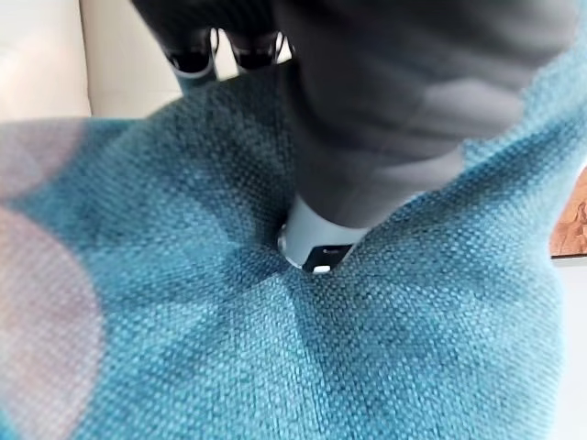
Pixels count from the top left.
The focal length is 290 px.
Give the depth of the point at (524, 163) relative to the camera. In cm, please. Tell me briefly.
Relative to the camera, the point at (524, 163) sits at a depth of 9.1cm.
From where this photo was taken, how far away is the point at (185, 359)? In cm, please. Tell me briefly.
The camera is separated from the point at (185, 359) by 9.1cm.
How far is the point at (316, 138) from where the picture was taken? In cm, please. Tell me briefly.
Seen from the camera, the point at (316, 138) lies at a depth of 6.2cm.
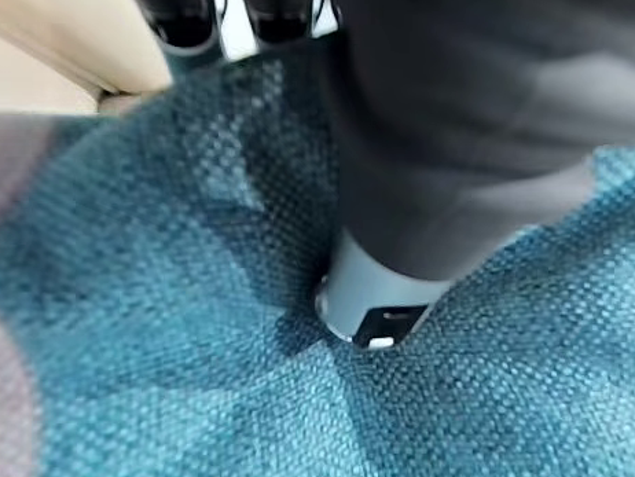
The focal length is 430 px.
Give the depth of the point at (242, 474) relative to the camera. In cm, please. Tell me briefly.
Relative to the camera, the point at (242, 474) sits at a depth of 8.5cm.
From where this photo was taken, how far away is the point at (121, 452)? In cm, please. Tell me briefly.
The camera is separated from the point at (121, 452) by 8.5cm.
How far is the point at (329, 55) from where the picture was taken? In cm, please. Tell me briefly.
Seen from the camera, the point at (329, 55) lies at a depth of 6.6cm.
